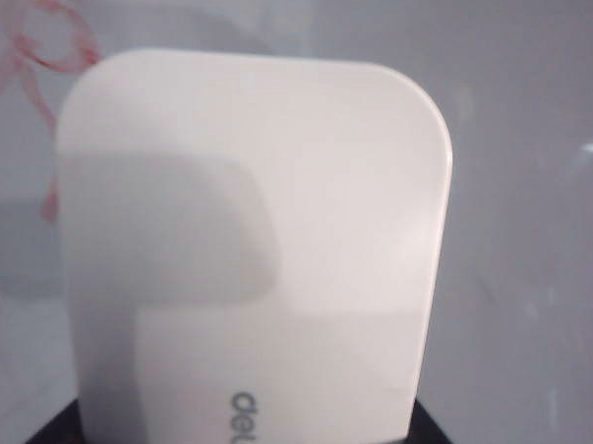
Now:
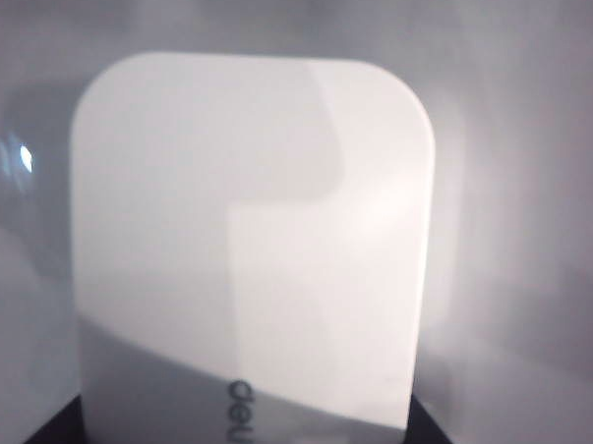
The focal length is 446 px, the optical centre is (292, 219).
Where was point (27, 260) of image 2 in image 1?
out of view
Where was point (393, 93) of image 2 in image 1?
moved
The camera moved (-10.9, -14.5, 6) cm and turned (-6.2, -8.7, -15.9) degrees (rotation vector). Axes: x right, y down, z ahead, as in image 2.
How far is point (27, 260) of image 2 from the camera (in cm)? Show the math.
Match in image 1: out of view, so can't triangulate
Estimated depth ≈ 14.2 cm
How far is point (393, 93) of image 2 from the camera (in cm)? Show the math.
Match in image 1: it moved, so can't triangulate
Estimated depth ≈ 7.2 cm
